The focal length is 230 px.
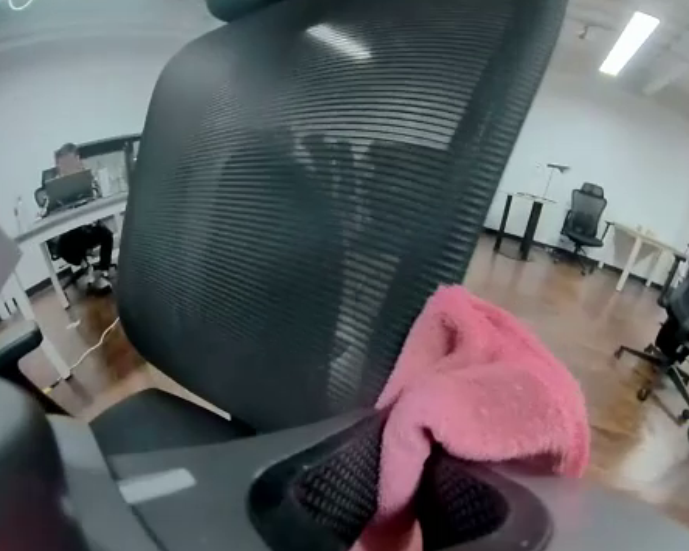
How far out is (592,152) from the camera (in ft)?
5.789

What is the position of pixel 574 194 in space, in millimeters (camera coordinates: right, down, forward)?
(2821, -1145, 2012)

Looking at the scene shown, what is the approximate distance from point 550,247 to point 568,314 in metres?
1.804

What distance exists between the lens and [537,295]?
1.540 meters

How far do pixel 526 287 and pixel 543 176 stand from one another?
169.4cm

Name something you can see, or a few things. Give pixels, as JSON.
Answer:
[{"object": "cloth", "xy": [491, 388]}]

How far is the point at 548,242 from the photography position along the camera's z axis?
2.474m

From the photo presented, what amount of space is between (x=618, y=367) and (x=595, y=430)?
2.106 ft

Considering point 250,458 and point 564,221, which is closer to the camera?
point 250,458

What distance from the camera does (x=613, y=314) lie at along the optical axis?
117.8 cm

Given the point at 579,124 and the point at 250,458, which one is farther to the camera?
the point at 579,124

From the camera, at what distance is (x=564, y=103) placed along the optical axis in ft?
5.926

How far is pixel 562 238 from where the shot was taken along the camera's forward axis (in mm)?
2321

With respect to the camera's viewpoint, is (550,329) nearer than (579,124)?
Yes

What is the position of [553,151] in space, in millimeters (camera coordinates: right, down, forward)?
(2565, -1737, 2108)

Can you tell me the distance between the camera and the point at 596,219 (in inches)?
72.80

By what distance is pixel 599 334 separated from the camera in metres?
1.007

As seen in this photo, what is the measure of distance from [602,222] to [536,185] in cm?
110.7
